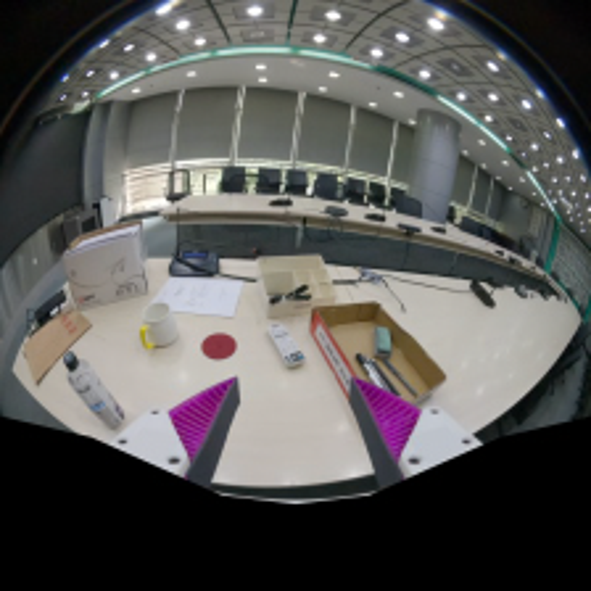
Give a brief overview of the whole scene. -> A wide fisheye view shows a pale table in a large meeting room, with a mug, a spray bottle, a remote control, papers and several boxes on it. Behind it are a long curved conference table with dark chairs, windows with grey blinds, and a ceiling dotted with lights.
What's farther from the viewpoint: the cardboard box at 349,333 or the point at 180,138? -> It would be the point at 180,138.
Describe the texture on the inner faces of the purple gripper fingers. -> Parallel ridges or slats
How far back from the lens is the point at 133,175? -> Roughly 12.0 feet from the viewpoint.
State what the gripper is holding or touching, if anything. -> The gripper is open and isn't holding anything.
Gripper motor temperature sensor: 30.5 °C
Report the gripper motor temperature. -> The gripper motor temperature is 30.5 °C.
